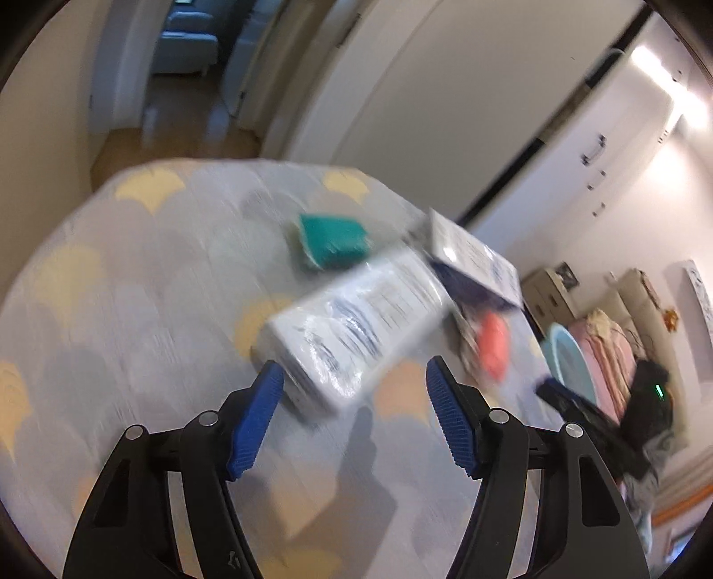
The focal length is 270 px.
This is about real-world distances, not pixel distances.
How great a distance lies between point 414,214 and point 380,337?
224mm

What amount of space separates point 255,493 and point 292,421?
0.152 feet

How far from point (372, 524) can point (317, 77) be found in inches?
40.04

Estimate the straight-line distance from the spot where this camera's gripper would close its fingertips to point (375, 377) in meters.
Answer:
0.013

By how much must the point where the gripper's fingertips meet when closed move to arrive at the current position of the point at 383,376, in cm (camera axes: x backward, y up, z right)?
(-5.0, -2.1, 1.9)

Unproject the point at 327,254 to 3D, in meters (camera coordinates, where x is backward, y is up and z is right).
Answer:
(-0.189, 0.029, -0.020)

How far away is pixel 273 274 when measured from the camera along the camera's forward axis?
6.99 inches

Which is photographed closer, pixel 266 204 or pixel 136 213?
pixel 136 213

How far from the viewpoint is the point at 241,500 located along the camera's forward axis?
9.6 centimetres

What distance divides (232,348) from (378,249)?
0.159 m

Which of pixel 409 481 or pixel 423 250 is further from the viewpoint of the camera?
pixel 423 250

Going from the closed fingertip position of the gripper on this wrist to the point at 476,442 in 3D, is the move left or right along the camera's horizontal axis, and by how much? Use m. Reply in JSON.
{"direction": "right", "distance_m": 0.035}

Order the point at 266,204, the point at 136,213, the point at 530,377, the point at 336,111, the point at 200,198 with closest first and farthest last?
the point at 136,213 < the point at 200,198 < the point at 266,204 < the point at 530,377 < the point at 336,111

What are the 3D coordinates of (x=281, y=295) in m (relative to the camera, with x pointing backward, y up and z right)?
(-0.173, 0.000, -0.048)

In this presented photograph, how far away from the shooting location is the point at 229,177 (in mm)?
198

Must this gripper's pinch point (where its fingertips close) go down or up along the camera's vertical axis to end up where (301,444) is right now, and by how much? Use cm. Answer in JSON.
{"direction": "down", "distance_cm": 4.5}

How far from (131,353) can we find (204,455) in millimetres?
91

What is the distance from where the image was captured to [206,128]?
1528mm

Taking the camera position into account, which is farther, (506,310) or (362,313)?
(506,310)

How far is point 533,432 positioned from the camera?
0.067 meters

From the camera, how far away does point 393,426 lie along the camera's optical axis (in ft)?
0.534

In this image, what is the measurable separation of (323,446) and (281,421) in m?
0.028

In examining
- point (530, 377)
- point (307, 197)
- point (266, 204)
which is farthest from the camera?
point (530, 377)

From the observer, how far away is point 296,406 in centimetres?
13.8

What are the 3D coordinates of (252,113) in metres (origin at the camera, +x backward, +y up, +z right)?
(-1.566, 1.322, -0.761)

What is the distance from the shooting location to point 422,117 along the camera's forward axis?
650 millimetres

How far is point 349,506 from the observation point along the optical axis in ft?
0.392
